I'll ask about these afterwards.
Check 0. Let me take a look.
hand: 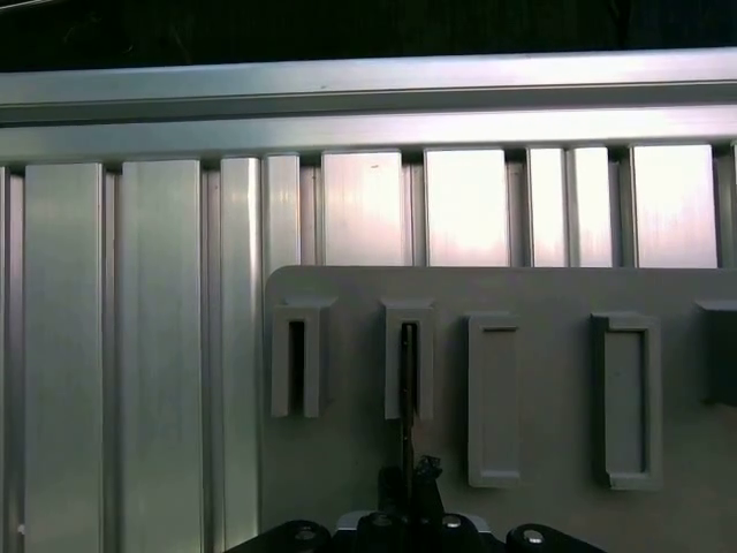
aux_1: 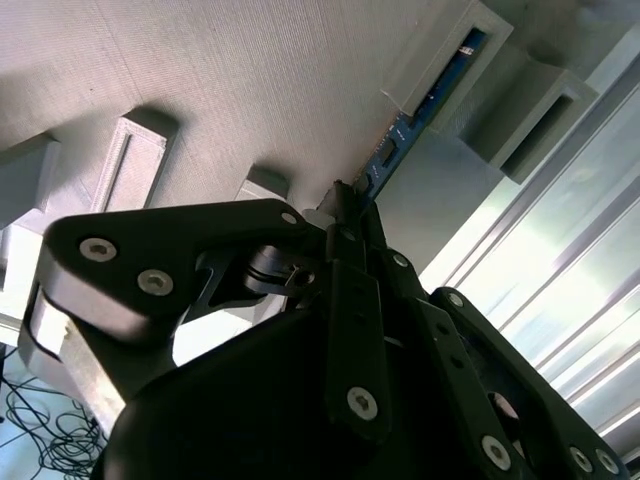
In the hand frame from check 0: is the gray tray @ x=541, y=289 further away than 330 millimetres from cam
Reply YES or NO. NO.
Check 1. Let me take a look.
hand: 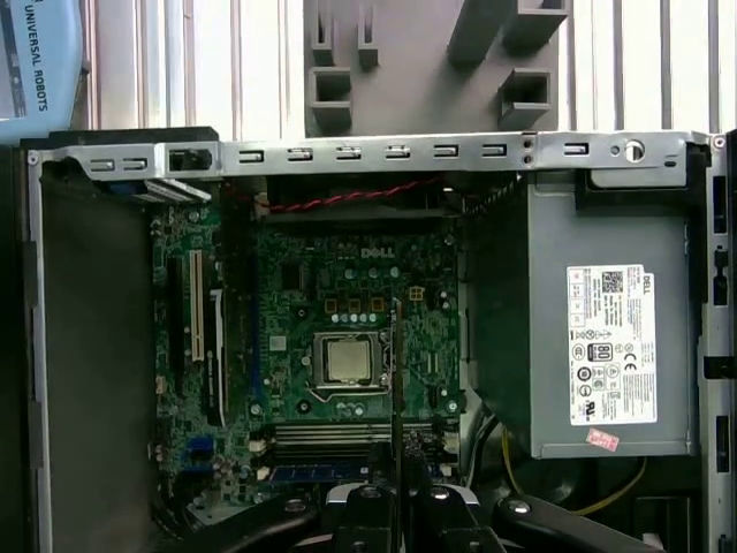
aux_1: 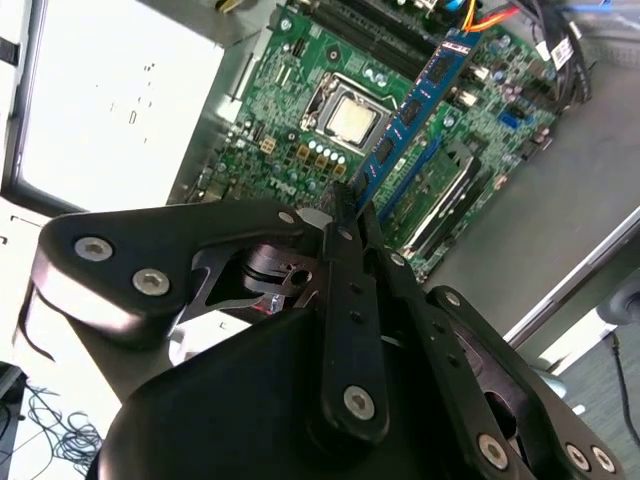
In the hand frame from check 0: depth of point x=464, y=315 166 millimetres.
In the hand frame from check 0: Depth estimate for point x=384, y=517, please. 111 millimetres.
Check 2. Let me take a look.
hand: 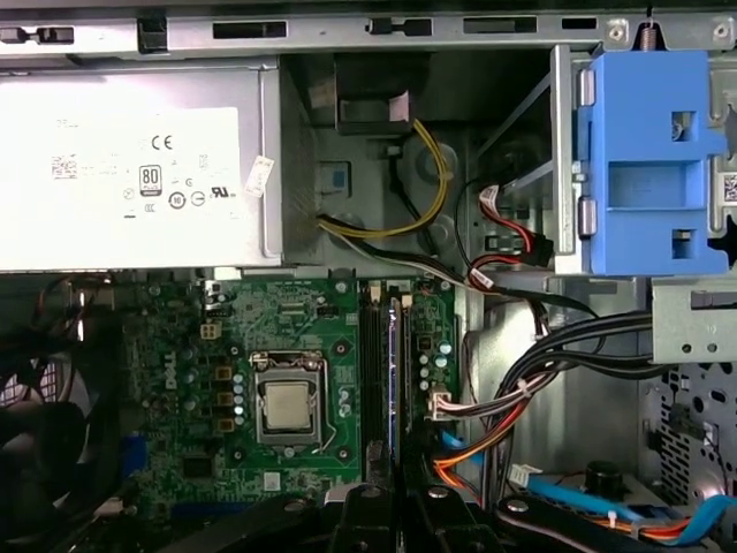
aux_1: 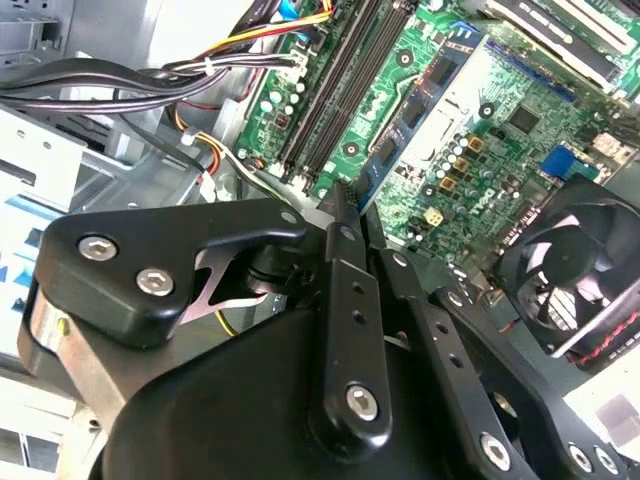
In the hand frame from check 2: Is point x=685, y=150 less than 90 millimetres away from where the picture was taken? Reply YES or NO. NO.
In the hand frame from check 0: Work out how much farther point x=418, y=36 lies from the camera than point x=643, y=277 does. 789 millimetres.
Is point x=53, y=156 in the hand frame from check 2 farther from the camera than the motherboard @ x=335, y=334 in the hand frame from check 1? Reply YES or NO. NO.
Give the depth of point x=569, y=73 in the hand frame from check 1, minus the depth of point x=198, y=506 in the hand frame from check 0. 198 millimetres.
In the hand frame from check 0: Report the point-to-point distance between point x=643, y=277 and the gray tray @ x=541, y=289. 38 millimetres.
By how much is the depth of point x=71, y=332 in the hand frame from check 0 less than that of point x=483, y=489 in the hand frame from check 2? 100 millimetres.
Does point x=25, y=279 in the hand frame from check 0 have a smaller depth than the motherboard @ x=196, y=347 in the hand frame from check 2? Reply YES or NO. YES.
